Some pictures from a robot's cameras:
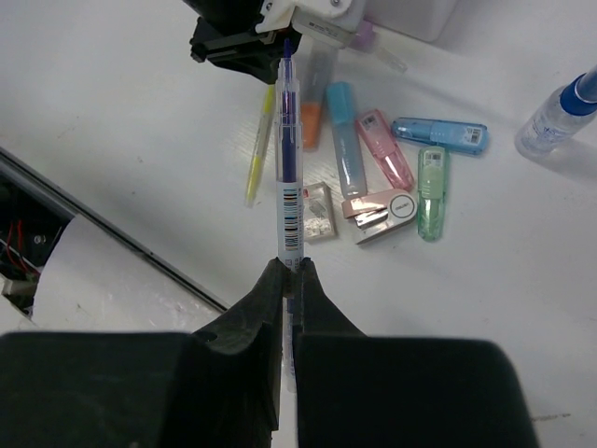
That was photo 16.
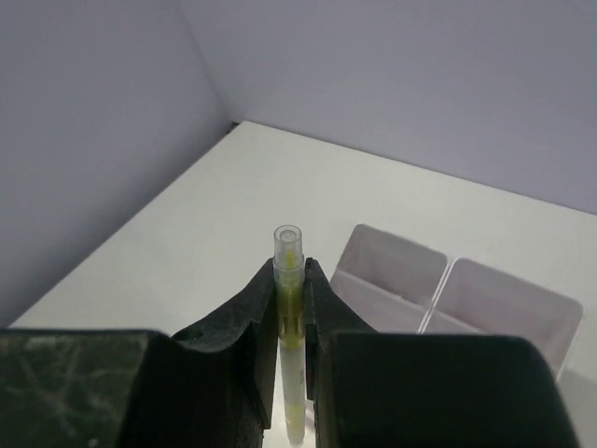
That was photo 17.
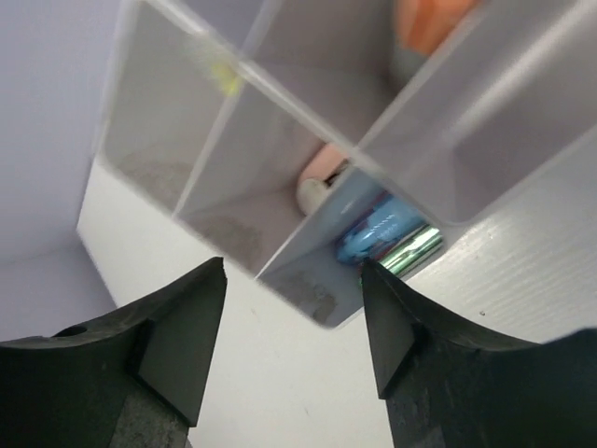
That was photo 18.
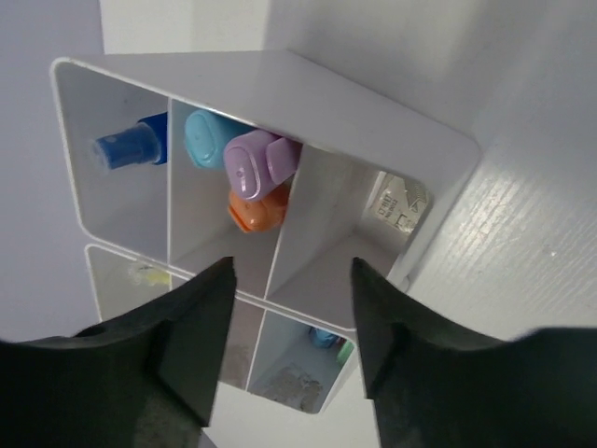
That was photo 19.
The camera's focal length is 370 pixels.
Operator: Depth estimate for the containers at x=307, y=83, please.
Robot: around 19 cm
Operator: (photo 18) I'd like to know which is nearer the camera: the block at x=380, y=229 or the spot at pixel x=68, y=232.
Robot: the block at x=380, y=229
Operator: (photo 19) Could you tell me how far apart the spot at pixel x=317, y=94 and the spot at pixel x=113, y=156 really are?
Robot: around 10 cm
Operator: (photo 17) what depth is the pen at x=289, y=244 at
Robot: around 12 cm
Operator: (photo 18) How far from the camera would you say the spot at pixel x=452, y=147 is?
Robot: around 20 cm
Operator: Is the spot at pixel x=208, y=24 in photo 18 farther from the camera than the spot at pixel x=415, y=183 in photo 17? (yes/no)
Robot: no
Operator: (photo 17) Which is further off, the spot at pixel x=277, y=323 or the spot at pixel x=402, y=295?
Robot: the spot at pixel x=402, y=295
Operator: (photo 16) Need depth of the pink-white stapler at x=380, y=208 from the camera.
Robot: around 33 cm
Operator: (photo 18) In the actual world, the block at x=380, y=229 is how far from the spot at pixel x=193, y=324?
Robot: around 13 cm
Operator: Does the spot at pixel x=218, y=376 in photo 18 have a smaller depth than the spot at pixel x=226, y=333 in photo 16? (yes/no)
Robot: no
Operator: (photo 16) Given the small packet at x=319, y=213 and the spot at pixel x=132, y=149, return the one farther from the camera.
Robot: the spot at pixel x=132, y=149
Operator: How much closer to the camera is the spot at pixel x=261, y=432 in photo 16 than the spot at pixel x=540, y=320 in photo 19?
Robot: 12 cm
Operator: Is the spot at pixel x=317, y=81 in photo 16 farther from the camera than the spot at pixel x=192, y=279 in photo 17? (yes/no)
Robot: no
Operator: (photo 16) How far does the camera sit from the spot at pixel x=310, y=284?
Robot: around 11 cm
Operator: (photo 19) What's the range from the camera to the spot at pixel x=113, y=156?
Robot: around 15 cm
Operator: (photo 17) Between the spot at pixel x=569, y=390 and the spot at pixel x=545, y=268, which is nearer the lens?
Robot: the spot at pixel x=569, y=390
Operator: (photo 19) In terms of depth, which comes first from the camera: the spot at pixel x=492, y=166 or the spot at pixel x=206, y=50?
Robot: the spot at pixel x=492, y=166
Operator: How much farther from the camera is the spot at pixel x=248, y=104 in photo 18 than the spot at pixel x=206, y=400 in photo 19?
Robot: 4 cm
